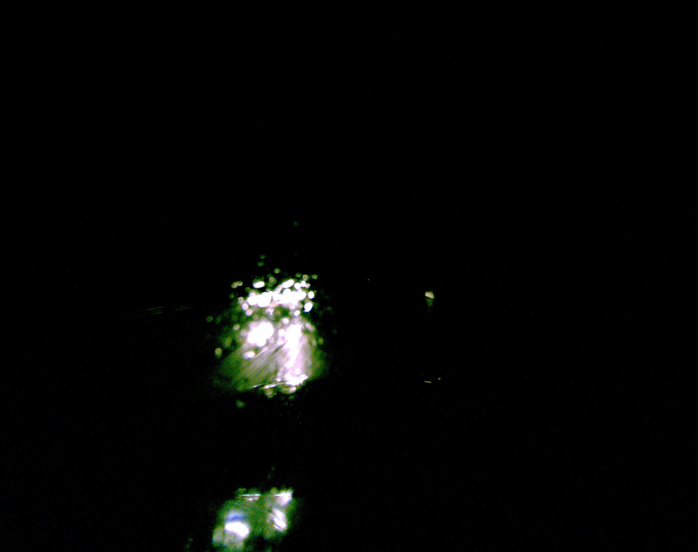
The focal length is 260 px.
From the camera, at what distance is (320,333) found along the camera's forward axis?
285 inches

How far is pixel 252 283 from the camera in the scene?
51748mm

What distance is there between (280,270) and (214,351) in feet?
24.2

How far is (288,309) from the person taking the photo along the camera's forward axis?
12.5m

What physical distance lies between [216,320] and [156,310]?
2238 mm

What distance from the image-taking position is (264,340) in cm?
653

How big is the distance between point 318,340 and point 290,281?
675 centimetres

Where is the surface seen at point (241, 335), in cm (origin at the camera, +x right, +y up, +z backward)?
(-301, -162, -700)

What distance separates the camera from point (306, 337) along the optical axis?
685 centimetres

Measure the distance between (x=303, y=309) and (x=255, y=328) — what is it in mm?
4596

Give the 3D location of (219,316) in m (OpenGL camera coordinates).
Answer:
(-5.41, -1.67, -10.54)

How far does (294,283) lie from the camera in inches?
498

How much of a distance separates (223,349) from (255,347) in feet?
2.24

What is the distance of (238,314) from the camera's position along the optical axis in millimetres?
11660

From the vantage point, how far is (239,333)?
740 cm

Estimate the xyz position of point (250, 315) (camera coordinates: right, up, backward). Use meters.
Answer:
(-4.30, -1.70, -10.89)

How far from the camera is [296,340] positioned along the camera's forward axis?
6496 mm
